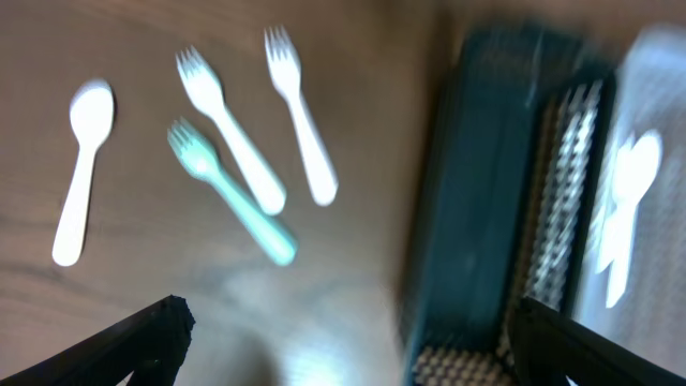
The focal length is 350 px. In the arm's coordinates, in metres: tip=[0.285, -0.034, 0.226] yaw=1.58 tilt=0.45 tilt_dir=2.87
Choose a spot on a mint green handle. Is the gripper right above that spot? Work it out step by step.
Mint green handle: at (272, 236)
Where the gripper would land: (311, 222)
Gap right in the image ≈ -0.036 m
Gap up in the image ≈ -0.012 m
Image right, in the arm's axes = (cos(yaw), sin(yaw)) = (cos(1.58), sin(1.58)) = (-0.009, 1.000)
Image up, in the arm's axes = (-sin(yaw), cos(yaw)) = (-1.000, -0.009)
Move = gap right × image right + gap up × image up = -0.036 × (-0.009, 1.000) + (-0.012) × (-1.000, -0.009) = (0.012, -0.036) m
New position = tip + move = (0.285, -0.034) + (0.012, -0.036) = (0.297, -0.070) m
Length of the move = √(0.012² + (-0.036)²) = 0.038 m
Lined up (within 0.02 m)? 0.038 ≥ 0.02, so no
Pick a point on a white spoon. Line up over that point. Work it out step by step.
White spoon: at (91, 110)
Where the gripper would land: (311, 222)
Gap right in the image ≈ -0.192 m
Gap up in the image ≈ 0.099 m
Image right, in the arm's axes = (cos(yaw), sin(yaw)) = (cos(1.58), sin(1.58)) = (-0.009, 1.000)
Image up, in the arm's axes = (-sin(yaw), cos(yaw)) = (-1.000, -0.009)
Move = gap right × image right + gap up × image up = -0.192 × (-0.009, 1.000) + 0.099 × (-1.000, -0.009) = (-0.097, -0.193) m
New position = tip + move = (0.285, -0.034) + (-0.097, -0.193) = (0.188, -0.227) m
Length of the move = √((-0.097)² + (-0.193)²) = 0.216 m
Lined up already (within 0.02 m)? 0.216 ≥ 0.02, so no
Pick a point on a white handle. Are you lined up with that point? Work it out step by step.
White handle: at (68, 246)
Where the gripper would land: (311, 222)
Gap right in the image ≈ -0.216 m
Gap up in the image ≈ -0.020 m
Image right, in the arm's axes = (cos(yaw), sin(yaw)) = (cos(1.58), sin(1.58)) = (-0.009, 1.000)
Image up, in the arm's axes = (-sin(yaw), cos(yaw)) = (-1.000, -0.009)
Move = gap right × image right + gap up × image up = -0.216 × (-0.009, 1.000) + (-0.020) × (-1.000, -0.009) = (0.022, -0.216) m
New position = tip + move = (0.285, -0.034) + (0.022, -0.216) = (0.307, -0.250) m
Length of the move = √(0.022² + (-0.216)²) = 0.217 m
Lined up (within 0.02 m)? 0.217 ≥ 0.02, so no
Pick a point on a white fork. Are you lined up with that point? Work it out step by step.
White fork: at (282, 55)
Where the gripper would land: (311, 222)
Gap right in the image ≈ -0.028 m
Gap up in the image ≈ 0.154 m
Image right, in the arm's axes = (cos(yaw), sin(yaw)) = (cos(1.58), sin(1.58)) = (-0.009, 1.000)
Image up, in the arm's axes = (-sin(yaw), cos(yaw)) = (-1.000, -0.009)
Move = gap right × image right + gap up × image up = -0.028 × (-0.009, 1.000) + 0.154 × (-1.000, -0.009) = (-0.154, -0.029) m
New position = tip + move = (0.285, -0.034) + (-0.154, -0.029) = (0.131, -0.063) m
Length of the move = √((-0.154)² + (-0.029)²) = 0.157 m
Lined up (within 0.02 m)? 0.157 ≥ 0.02, so no
